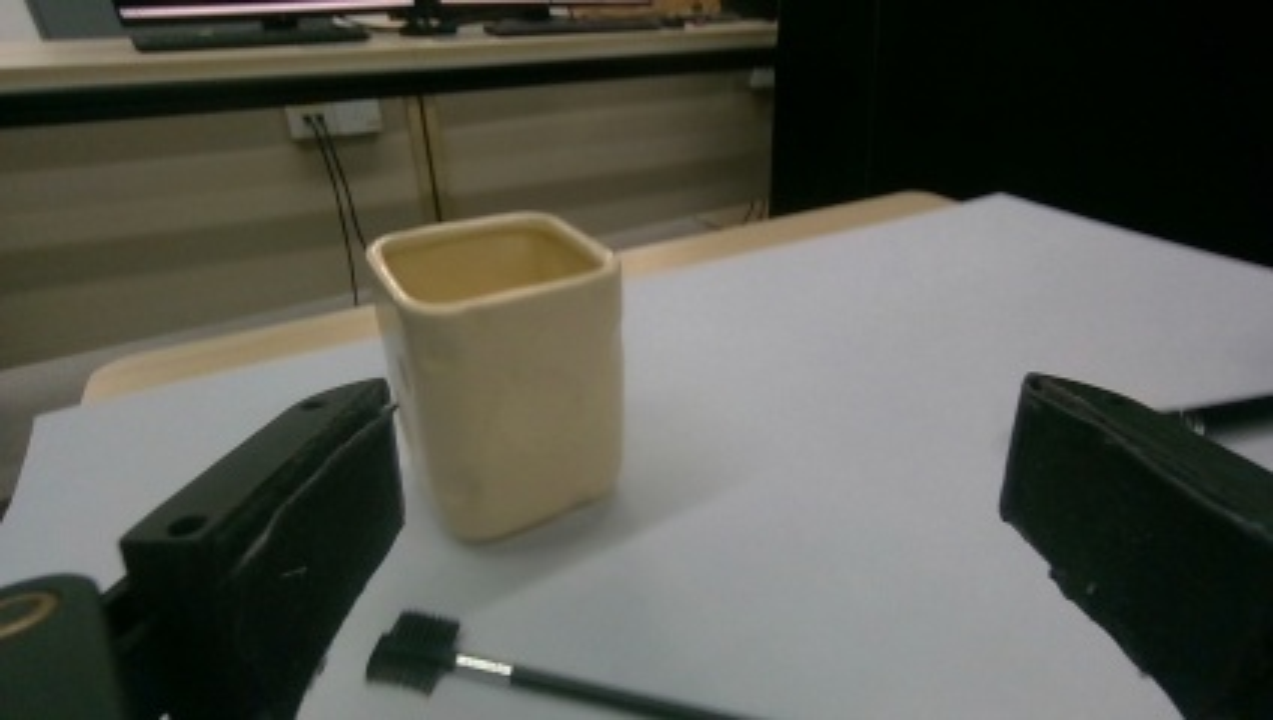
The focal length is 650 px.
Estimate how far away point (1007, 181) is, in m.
1.205
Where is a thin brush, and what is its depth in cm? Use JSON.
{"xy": [418, 652], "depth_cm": 22.0}
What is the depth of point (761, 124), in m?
1.872
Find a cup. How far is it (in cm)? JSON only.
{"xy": [496, 298], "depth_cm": 21.4}
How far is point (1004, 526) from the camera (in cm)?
27.4
